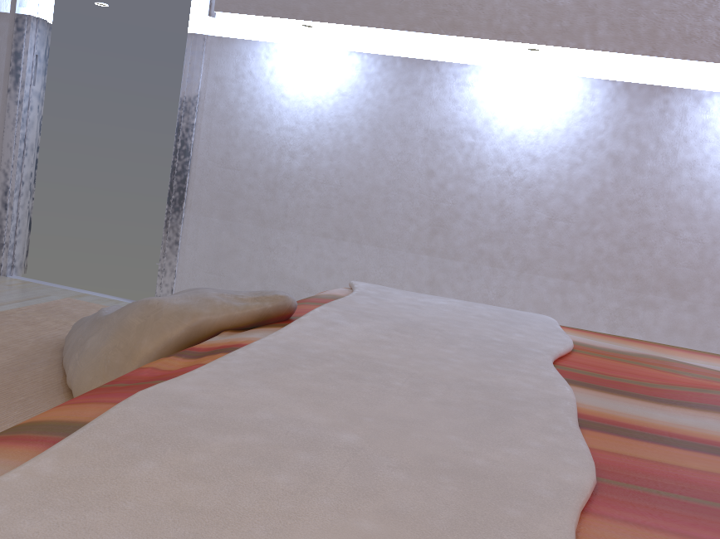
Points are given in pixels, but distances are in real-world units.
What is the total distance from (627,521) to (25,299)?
313 centimetres

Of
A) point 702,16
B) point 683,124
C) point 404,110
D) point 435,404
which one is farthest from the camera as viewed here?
point 404,110

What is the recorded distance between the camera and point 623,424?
3.41ft

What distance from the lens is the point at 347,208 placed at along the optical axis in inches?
129

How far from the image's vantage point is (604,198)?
303 centimetres

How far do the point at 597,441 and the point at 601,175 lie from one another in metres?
2.28

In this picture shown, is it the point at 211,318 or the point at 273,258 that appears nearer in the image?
the point at 211,318

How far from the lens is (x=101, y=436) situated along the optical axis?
664 millimetres

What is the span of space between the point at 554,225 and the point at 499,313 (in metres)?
1.51

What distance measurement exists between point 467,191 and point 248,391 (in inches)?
95.2

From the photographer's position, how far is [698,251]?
2974mm

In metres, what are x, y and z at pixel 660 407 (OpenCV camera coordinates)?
(0.47, 0.22, 1.17)

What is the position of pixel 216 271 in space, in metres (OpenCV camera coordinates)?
(-0.68, 0.01, 3.45)

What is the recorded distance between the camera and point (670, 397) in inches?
48.6

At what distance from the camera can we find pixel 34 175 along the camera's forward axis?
3816mm

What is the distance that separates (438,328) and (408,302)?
0.85 feet

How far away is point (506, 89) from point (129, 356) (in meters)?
2.24

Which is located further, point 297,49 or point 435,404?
point 297,49

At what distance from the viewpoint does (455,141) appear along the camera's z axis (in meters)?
3.15

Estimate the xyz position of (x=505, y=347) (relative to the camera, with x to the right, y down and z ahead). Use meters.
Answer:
(0.26, 0.14, 1.35)

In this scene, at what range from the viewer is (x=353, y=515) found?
1.95 ft

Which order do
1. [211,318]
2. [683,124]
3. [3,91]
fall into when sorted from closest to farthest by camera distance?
1. [211,318]
2. [683,124]
3. [3,91]
